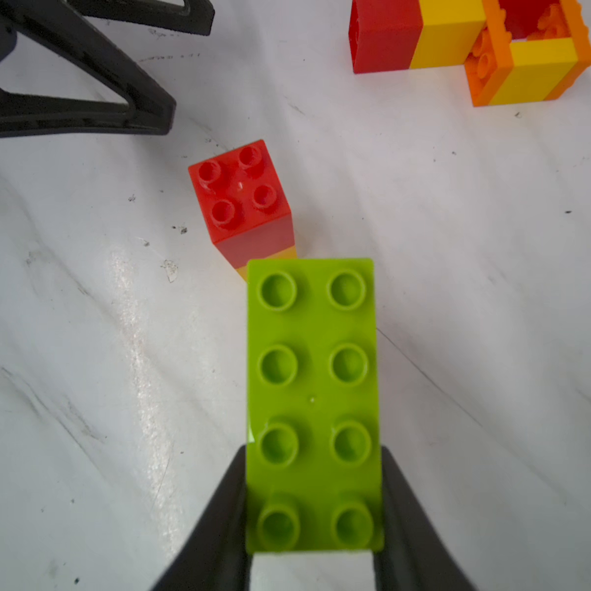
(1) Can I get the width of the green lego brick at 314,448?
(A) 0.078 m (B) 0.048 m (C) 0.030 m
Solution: (C) 0.030 m
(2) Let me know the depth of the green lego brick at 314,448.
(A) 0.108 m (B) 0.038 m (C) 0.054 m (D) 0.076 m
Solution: (D) 0.076 m
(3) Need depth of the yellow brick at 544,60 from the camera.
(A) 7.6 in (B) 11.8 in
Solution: (A) 7.6 in
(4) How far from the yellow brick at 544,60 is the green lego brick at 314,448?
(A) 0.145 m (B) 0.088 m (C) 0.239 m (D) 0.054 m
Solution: (C) 0.239 m
